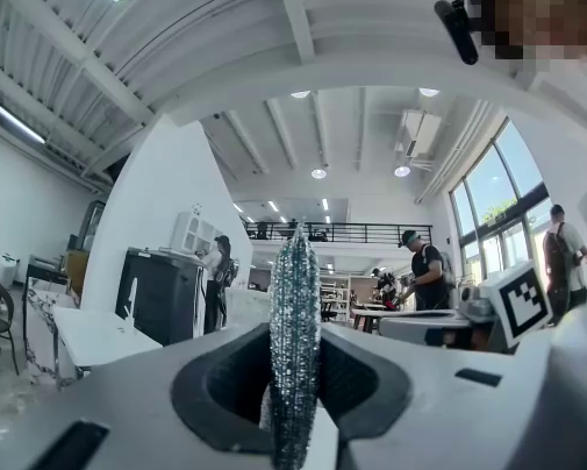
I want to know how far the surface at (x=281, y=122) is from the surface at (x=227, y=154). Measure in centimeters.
269 cm
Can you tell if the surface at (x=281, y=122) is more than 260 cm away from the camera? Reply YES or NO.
YES
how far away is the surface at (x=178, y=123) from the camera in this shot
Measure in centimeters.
About 150 cm from the camera.
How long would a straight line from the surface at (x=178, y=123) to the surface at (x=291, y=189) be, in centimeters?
About 562 cm.
